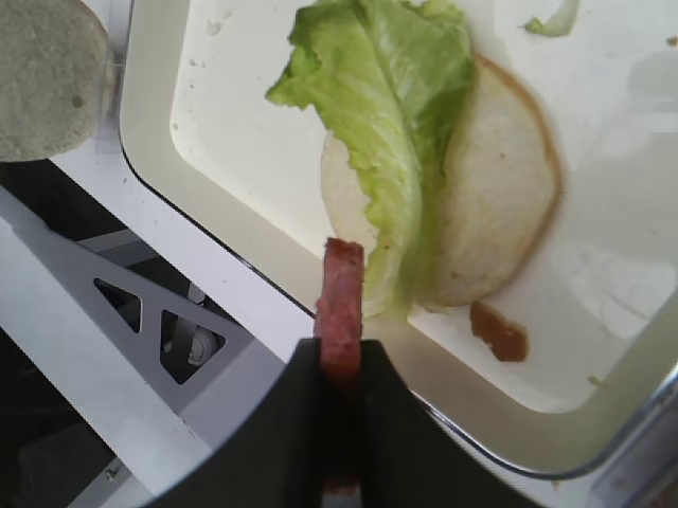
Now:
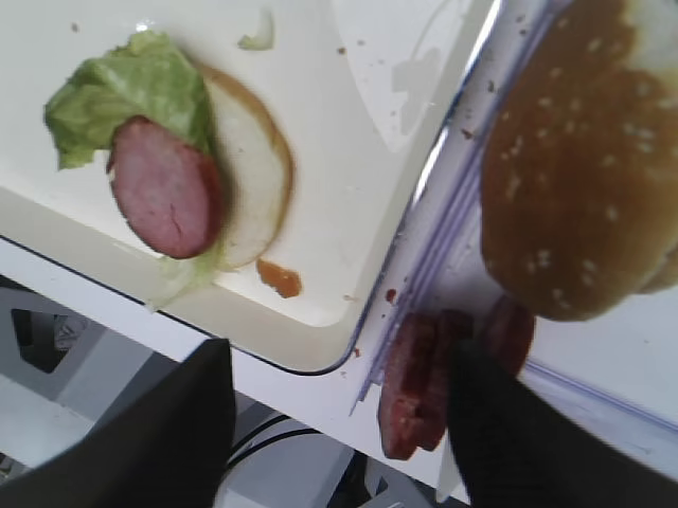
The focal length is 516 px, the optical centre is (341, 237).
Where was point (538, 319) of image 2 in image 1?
out of view
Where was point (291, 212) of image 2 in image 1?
[541, 249]
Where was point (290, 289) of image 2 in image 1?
[512, 351]
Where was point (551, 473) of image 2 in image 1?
on the gripper
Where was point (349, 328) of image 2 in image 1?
[588, 422]
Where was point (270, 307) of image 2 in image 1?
[475, 369]
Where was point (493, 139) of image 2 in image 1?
out of view
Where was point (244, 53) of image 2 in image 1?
[529, 38]
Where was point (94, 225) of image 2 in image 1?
[283, 231]
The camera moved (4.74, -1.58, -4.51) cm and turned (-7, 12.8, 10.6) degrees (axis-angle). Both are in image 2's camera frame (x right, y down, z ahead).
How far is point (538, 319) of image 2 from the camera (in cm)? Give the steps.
In image 1: out of view, so can't triangulate
Estimated depth ≈ 22.1 cm
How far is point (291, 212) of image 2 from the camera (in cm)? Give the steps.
In image 1: (541, 249)
Lens distortion: small
With the camera's turn undone = (541, 249) rotated by (7, -12.8, -10.6) degrees = (412, 162)
Disparity in x = 412 − 291 = 121 px
Pixels from centre = 412 − 341 = 71 px
Depth = (focal length × move right − pixels from centre × move ahead) / disparity = (516 × 4.74 − 71 × (-4.51)) / 121 = (2445.84 − (-320.21)) / 121 = 2766.05 / 121 = 22.9 cm
